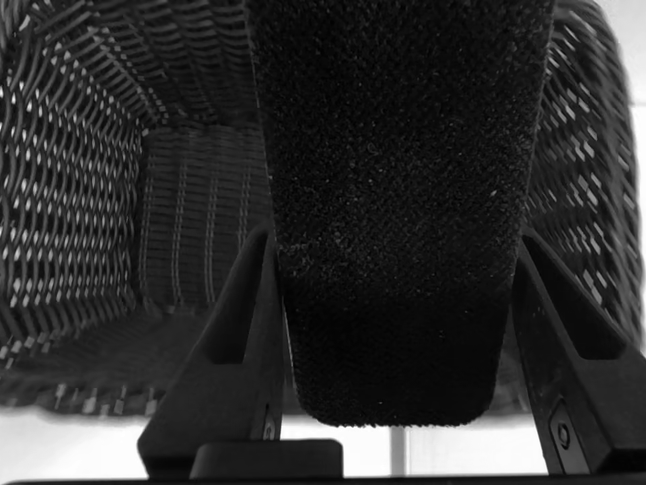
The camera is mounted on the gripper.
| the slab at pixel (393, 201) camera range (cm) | 9.0 |
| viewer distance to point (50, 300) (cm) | 22.7 |
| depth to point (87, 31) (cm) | 24.4 |
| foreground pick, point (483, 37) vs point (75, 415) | point (483, 37) |
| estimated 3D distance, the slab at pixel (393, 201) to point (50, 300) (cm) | 20.7 |
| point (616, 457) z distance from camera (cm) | 6.5 |
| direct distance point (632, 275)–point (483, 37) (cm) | 16.0 |
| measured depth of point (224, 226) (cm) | 29.4 |
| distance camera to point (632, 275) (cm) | 18.0 |
